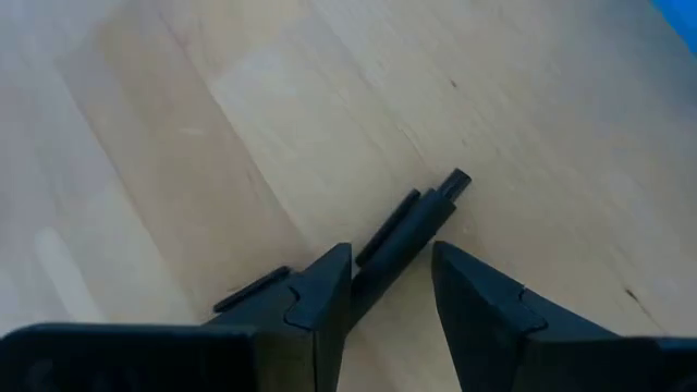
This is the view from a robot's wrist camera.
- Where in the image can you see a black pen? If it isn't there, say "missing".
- (408, 227)
